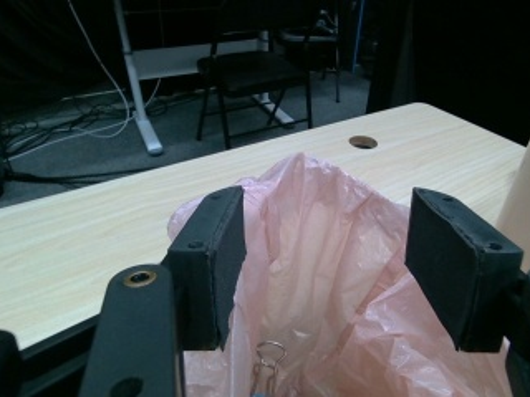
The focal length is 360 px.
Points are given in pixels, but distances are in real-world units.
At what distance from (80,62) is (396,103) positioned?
5.541 feet

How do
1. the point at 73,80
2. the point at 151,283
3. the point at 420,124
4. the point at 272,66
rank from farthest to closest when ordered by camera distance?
1. the point at 73,80
2. the point at 272,66
3. the point at 420,124
4. the point at 151,283

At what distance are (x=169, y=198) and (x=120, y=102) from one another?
1.969 metres

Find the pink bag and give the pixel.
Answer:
(318,274)

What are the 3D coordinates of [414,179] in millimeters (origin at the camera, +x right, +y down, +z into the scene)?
(224, -28, 519)

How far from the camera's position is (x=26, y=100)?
6.587 ft

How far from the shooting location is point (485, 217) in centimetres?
44.8

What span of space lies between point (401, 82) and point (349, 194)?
1.641 m

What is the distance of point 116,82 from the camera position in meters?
2.100

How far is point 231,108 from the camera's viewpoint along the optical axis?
85.71 inches

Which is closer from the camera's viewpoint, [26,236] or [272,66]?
[26,236]

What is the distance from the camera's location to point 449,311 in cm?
8.0

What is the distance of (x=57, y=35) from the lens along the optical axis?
1896mm

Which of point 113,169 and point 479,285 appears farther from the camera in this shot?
point 113,169

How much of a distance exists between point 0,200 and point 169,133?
814mm

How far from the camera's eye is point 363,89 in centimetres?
248.3

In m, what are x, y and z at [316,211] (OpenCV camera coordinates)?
(0.035, 0.008, 0.234)

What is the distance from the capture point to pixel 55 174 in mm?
1690

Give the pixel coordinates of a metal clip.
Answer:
[267, 366]
